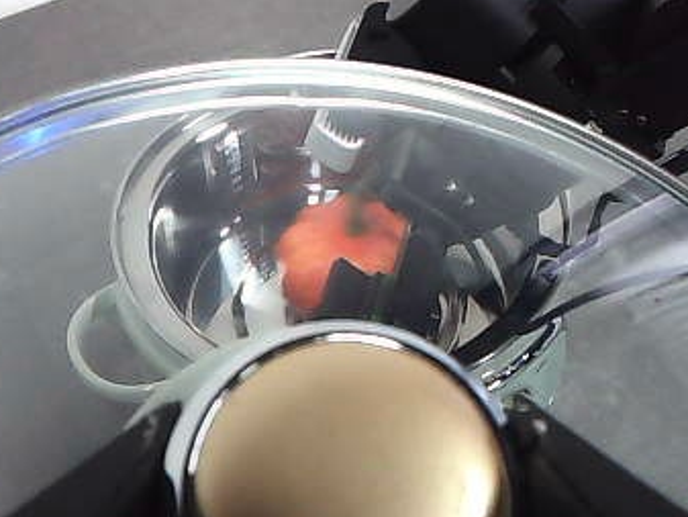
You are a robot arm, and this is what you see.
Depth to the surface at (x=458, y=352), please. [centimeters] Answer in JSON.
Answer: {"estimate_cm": 23}
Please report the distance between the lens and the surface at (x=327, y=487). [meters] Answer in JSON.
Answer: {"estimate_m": 0.10}
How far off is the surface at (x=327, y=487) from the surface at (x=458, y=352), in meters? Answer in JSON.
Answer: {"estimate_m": 0.13}
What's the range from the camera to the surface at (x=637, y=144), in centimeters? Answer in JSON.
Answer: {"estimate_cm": 40}
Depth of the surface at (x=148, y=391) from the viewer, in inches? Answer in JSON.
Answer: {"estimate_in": 8}
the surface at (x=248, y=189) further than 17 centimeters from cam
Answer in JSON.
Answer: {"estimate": true}
